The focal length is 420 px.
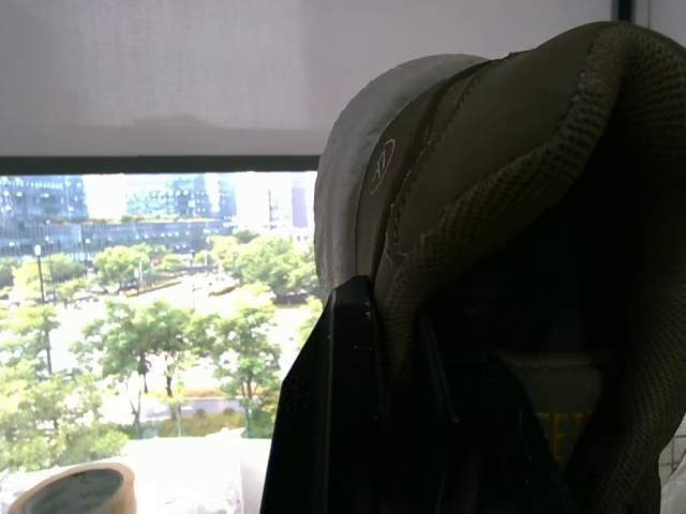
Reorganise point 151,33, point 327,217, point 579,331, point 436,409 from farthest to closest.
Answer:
point 151,33, point 327,217, point 579,331, point 436,409

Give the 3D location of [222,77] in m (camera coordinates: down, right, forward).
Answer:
(-0.287, -0.194, 0.675)

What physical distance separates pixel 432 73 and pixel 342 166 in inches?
1.46

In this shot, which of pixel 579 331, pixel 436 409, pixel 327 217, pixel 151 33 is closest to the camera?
pixel 436 409

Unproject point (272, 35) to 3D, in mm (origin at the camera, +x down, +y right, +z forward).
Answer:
(-353, -113, 672)

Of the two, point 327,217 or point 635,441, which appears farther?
point 327,217

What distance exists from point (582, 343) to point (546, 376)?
0.045 ft

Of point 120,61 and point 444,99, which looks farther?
point 120,61

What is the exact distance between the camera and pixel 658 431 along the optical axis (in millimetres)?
81

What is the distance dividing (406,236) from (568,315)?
4.4cm

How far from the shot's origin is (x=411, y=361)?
0.234 ft

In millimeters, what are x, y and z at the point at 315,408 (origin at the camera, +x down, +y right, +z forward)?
(23, -4, 62)

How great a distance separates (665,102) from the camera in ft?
0.20

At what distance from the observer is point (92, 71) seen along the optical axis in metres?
0.67

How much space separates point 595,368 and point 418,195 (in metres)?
0.05

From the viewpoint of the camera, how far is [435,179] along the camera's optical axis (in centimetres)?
6.9

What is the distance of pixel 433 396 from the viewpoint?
63 mm

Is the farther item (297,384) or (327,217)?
(327,217)

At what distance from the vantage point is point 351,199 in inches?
4.76

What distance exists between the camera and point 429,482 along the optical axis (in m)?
0.07

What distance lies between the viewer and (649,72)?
0.06 m
